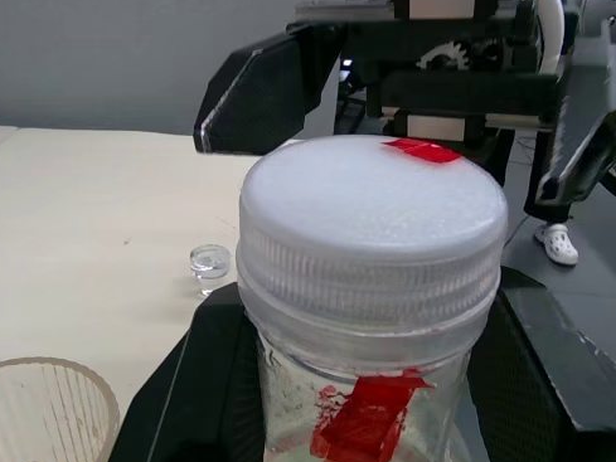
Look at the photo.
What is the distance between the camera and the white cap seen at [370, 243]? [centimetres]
5.6 centimetres
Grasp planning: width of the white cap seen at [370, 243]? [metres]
0.033 metres
